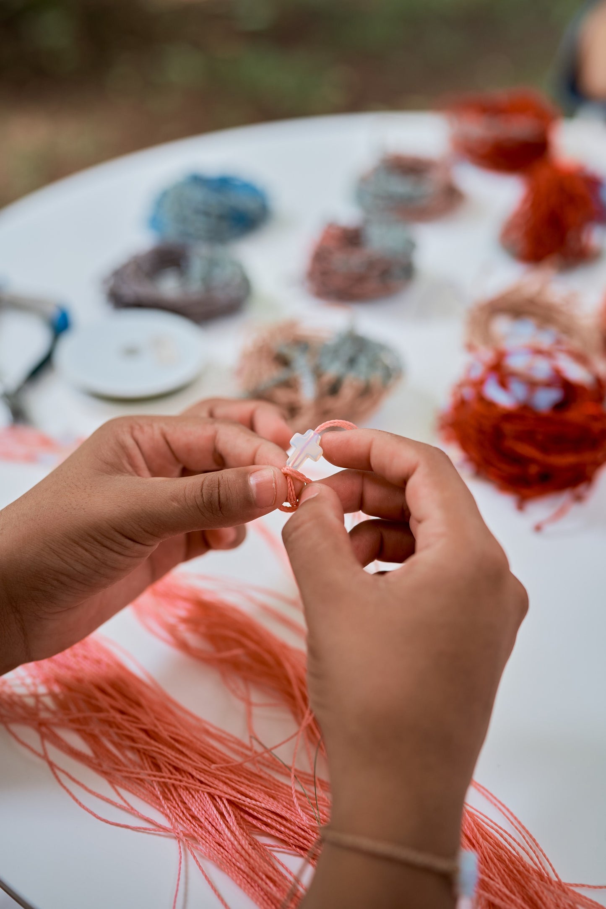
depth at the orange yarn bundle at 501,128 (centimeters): 89
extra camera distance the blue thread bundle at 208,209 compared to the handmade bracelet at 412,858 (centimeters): 39
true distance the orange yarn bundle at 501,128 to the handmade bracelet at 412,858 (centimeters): 66
